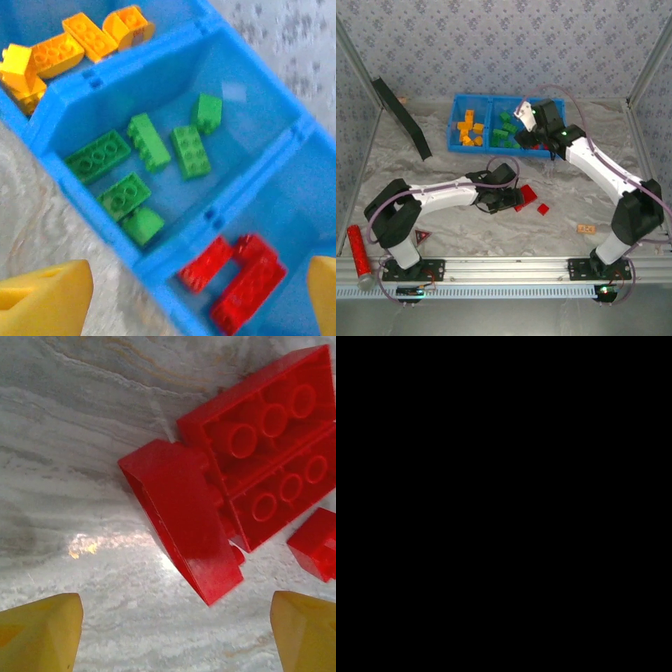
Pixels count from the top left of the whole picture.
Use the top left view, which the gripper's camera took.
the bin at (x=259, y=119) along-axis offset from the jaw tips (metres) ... 0.262
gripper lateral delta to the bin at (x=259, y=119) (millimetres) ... right by 77
